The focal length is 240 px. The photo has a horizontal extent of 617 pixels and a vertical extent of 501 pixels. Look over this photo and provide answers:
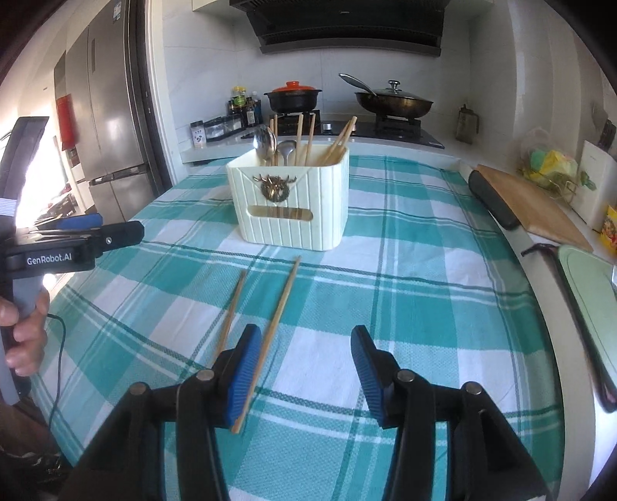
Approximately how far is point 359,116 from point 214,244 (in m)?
1.09

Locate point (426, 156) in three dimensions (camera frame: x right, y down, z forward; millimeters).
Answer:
(364, -332, 588)

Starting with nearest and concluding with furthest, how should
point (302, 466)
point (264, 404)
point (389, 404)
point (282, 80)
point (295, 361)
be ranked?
1. point (389, 404)
2. point (302, 466)
3. point (264, 404)
4. point (295, 361)
5. point (282, 80)

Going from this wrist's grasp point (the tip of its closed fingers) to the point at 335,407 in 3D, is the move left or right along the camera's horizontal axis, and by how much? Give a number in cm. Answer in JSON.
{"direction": "right", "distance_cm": 2.5}

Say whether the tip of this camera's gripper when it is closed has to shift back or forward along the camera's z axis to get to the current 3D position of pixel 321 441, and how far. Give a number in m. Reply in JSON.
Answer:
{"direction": "forward", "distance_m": 0.025}

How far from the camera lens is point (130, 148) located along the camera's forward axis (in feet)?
2.50

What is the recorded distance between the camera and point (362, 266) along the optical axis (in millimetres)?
308

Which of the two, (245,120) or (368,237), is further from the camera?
(245,120)

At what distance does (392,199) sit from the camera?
17.70 inches

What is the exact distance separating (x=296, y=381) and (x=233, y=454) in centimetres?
9.1

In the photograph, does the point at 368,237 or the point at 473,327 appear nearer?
the point at 473,327

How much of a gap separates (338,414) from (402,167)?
641 millimetres

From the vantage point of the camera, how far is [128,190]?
0.95 m

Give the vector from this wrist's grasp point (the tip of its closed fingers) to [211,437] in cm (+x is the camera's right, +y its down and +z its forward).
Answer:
(-2.8, 1.2, -7.9)

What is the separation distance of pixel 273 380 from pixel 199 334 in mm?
102

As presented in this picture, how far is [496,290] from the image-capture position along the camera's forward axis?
25.0cm

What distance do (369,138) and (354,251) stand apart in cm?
54.4

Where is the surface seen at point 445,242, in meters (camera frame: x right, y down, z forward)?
(0.225, -0.038, 0.330)

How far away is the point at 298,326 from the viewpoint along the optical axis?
0.25 m

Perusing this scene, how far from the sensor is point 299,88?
2.518 feet

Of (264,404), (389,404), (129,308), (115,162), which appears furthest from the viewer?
(115,162)

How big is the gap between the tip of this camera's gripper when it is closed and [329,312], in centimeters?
13.0

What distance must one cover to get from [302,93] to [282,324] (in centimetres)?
91.8

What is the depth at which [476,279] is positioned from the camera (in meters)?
0.27

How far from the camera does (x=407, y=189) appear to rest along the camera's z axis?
488 millimetres

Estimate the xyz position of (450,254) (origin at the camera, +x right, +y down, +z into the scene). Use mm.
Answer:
(220, -19, 309)

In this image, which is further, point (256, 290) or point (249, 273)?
point (249, 273)
